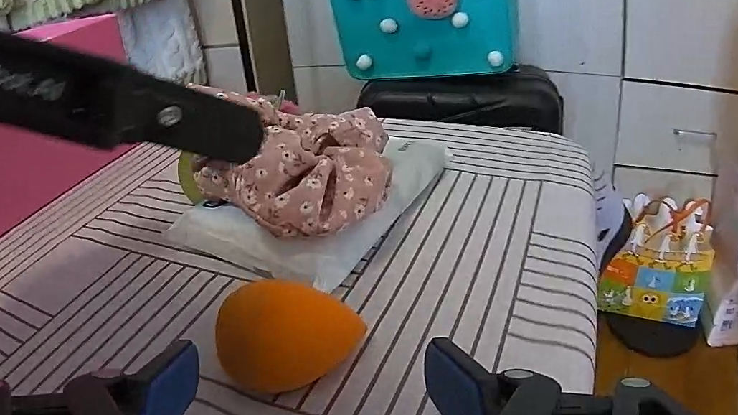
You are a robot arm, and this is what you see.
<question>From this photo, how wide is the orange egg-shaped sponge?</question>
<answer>~45 millimeters.</answer>
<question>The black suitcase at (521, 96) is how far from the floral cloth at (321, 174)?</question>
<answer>~697 millimeters.</answer>
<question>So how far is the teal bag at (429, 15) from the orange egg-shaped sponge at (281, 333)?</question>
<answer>~750 millimeters.</answer>
